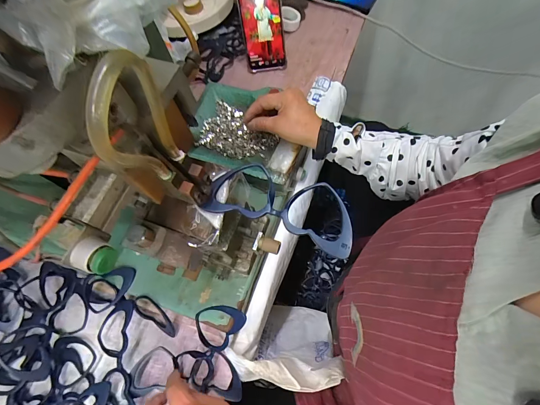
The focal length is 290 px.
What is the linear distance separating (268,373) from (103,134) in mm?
350

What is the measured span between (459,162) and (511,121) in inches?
3.03

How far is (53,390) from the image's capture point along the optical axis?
39.9 cm

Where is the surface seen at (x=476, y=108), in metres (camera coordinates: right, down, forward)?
(0.779, -0.353, 1.077)

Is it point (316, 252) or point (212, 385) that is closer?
point (212, 385)

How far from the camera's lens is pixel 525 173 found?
0.709 ft

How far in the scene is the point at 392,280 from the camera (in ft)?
0.883

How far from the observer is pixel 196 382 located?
1.280 ft

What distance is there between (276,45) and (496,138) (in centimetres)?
43.7

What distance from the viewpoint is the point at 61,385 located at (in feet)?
1.291

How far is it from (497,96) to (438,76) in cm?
20.6

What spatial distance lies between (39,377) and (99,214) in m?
0.339

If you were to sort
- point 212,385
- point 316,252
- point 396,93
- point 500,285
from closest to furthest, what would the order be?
1. point 500,285
2. point 212,385
3. point 316,252
4. point 396,93

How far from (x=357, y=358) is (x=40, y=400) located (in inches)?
16.56

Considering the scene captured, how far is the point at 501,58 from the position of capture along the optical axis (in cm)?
86.6

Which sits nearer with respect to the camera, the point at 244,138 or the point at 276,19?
the point at 244,138

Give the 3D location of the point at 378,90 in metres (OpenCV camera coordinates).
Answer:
(0.417, -0.426, 1.108)

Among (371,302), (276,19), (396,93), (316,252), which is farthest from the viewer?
(396,93)

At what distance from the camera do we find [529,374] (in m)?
0.154

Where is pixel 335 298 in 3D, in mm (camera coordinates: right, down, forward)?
(103, 151, 450)

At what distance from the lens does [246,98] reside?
1.623ft

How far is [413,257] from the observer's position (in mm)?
260
